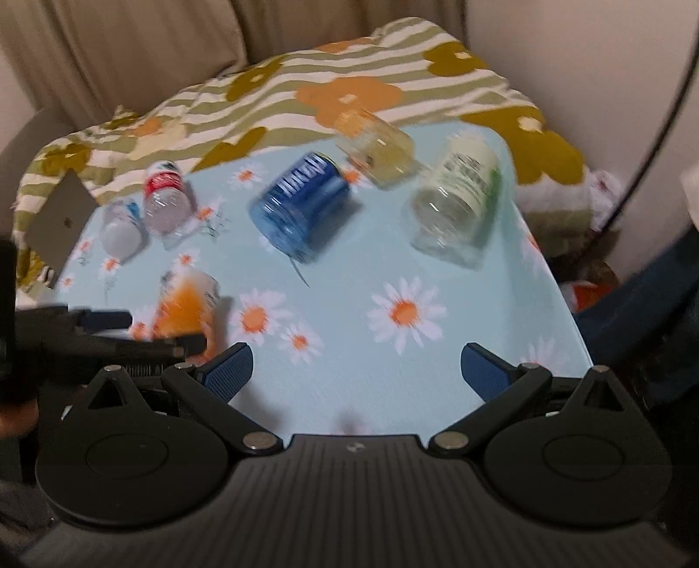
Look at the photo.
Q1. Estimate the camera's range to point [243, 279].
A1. 31.0 cm.

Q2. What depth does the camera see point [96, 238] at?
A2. 42.0 cm.

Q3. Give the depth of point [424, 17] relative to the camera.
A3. 111.8 cm.

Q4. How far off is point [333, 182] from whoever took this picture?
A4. 29.4 cm.

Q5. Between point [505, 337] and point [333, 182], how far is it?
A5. 20.1 cm.

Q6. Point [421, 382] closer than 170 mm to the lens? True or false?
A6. False.

